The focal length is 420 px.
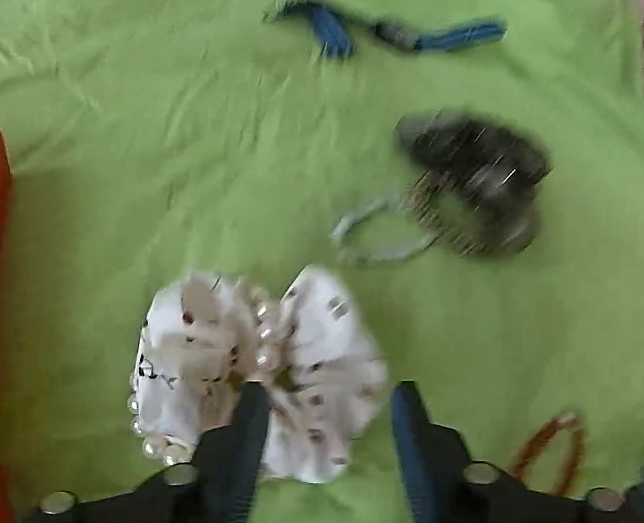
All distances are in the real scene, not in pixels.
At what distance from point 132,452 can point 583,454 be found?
237 millimetres

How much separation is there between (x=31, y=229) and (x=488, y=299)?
0.236 metres

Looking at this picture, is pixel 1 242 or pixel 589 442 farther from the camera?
pixel 589 442

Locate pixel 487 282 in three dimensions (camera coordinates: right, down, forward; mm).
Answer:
(96, 12, 231)

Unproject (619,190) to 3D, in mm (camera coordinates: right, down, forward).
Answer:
(296, -76, 341)

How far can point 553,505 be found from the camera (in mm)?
62

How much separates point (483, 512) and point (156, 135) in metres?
0.205

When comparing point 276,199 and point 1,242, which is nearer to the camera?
point 1,242

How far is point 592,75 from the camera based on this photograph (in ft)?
1.188

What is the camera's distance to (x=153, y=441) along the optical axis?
121 mm

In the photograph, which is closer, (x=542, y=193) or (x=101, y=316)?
(x=101, y=316)

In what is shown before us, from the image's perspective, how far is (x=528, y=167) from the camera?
22.3 cm

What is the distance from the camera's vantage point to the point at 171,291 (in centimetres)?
13.3

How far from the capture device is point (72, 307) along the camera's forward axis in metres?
0.146

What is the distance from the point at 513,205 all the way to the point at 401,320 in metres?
0.091

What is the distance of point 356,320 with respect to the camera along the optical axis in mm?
152

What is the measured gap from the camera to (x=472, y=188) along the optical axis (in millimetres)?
220

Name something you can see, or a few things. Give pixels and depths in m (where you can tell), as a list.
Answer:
- pearl bracelet [260,362]
- blue strap watch [390,33]: 0.322 m
- dark scrunchie [479,170]: 0.213 m
- pale bead bracelet [376,238]
